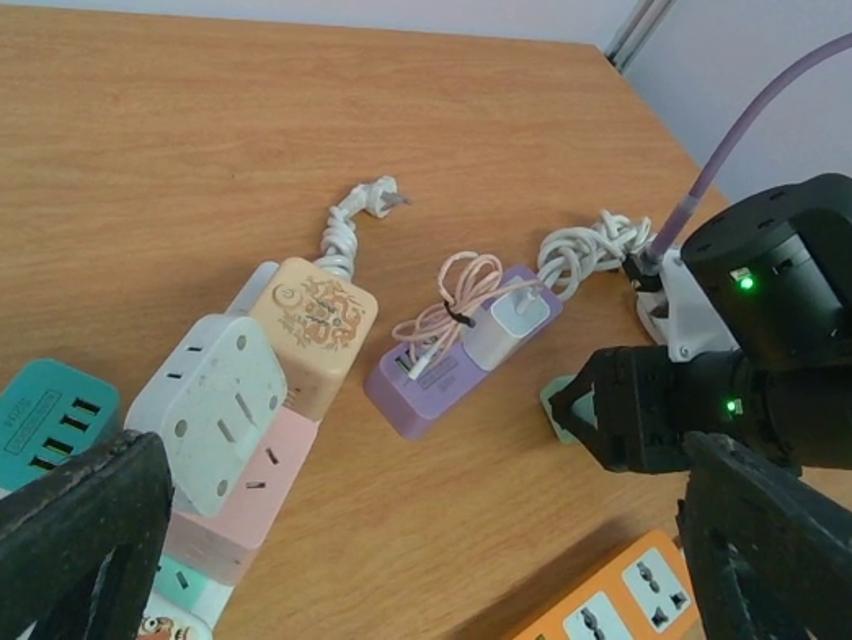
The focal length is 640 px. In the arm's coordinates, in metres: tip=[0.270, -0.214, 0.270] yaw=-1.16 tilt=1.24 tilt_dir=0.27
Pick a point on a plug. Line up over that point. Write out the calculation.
Plug: pixel (214, 395)
Going straight down, the gripper lands: below the picture
Offset right in the picture: about -0.028 m
Offset up in the picture: about 0.076 m
Picture right, in the arm's axes = (cos(yaw), sin(yaw)) = (cos(-1.16), sin(-1.16)) = (0.399, -0.917)
Picture up, in the arm's axes = (-sin(yaw), cos(yaw)) = (0.917, 0.399)
Move = offset right * picture right + offset up * picture up = -0.028 * (0.399, -0.917) + 0.076 * (0.917, 0.399) = (0.059, 0.056) m
Target = tip + move = (0.270, -0.214) + (0.059, 0.056) = (0.329, -0.158) m
Length of the move = sqrt(0.059^2 + 0.056^2) = 0.081 m
Lined up before moving (within 0.02 m)? 0.081 >= 0.02, so no
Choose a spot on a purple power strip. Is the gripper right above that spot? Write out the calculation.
Purple power strip: pixel (413, 404)
Going straight down, the gripper lands: below the picture
Offset right in the picture: about 0.085 m
Offset up in the picture: about 0.147 m
Picture right, in the arm's axes = (cos(yaw), sin(yaw)) = (cos(-1.16), sin(-1.16)) = (0.399, -0.917)
Picture up, in the arm's axes = (-sin(yaw), cos(yaw)) = (0.917, 0.399)
Move = offset right * picture right + offset up * picture up = 0.085 * (0.399, -0.917) + 0.147 * (0.917, 0.399) = (0.169, -0.019) m
Target = tip + move = (0.270, -0.214) + (0.169, -0.019) = (0.439, -0.233) m
Length of the move = sqrt(0.169^2 + (-0.019)^2) = 0.170 m
Lined up (within 0.02 m)? 0.170 >= 0.02, so no
